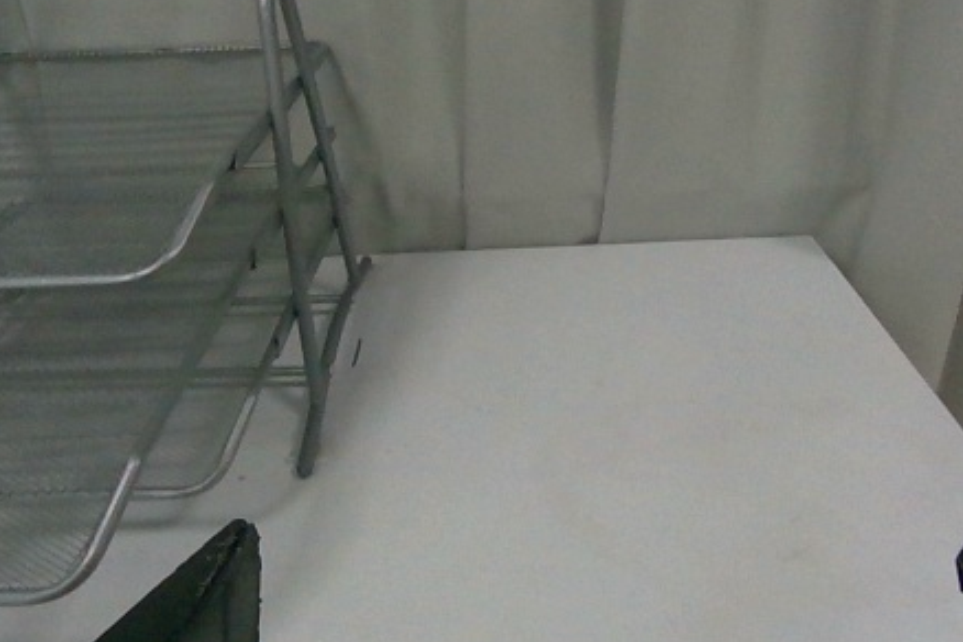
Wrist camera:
how much do we shift the wrist sideways to center the fingers on the rack at pixel (148, 262)
(Unit: inches) Leave out the unit. Positive means right. -> -6.7
Robot, how far forward along the tool axis is the rack at pixel (148, 262) from your fingertips? (Unit: inches) Leave out the unit. -> 10.6
